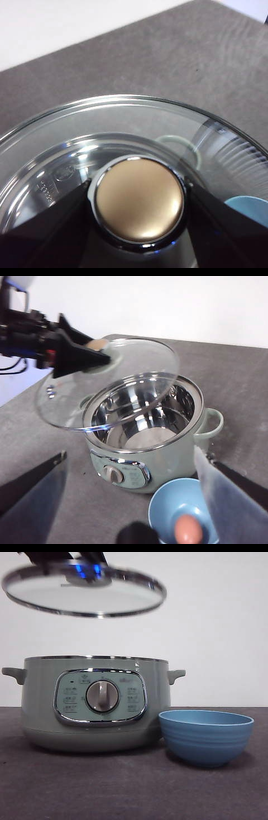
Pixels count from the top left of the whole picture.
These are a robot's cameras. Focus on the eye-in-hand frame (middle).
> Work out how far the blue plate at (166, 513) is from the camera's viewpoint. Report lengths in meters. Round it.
0.43
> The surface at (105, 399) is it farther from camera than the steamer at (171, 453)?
Yes.
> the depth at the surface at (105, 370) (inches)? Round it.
17
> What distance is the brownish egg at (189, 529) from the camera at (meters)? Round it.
0.38
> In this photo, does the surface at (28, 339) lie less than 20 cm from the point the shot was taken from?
No.
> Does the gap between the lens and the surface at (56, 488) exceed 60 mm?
Yes.
